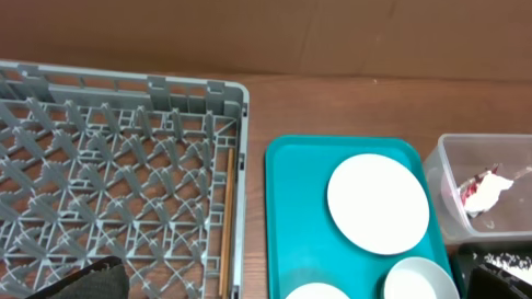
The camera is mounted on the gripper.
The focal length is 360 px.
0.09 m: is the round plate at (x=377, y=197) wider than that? Yes.
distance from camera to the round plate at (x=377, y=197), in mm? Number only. 640
